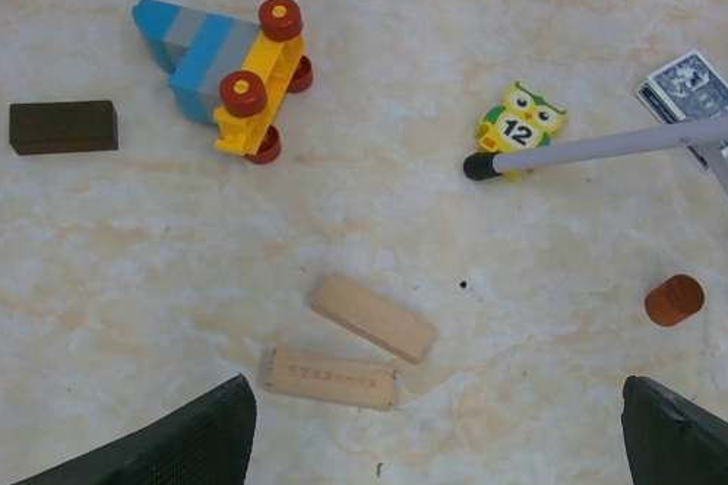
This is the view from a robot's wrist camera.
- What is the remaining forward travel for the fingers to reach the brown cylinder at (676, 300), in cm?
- About 20 cm.
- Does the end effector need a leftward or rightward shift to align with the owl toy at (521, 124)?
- Right.
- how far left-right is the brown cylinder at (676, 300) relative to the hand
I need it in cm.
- Right by 16 cm.
